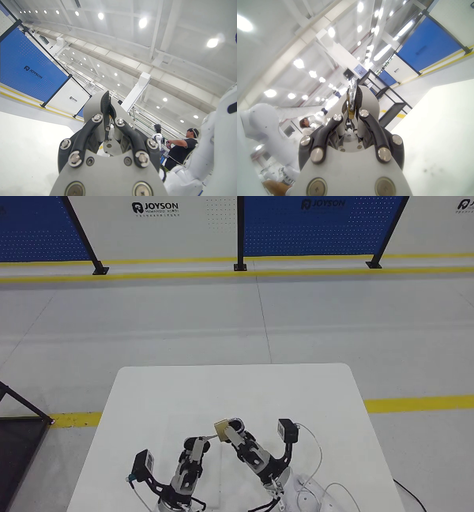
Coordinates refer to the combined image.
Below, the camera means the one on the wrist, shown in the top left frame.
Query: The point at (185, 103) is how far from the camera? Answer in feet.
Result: 15.6 feet
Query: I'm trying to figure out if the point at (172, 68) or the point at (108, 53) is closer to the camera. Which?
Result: The point at (172, 68)
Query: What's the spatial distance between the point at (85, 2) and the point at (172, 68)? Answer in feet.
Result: 18.0 feet
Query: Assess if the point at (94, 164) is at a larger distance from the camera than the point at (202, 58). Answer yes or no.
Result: No
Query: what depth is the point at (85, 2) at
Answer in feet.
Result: 13.4 feet
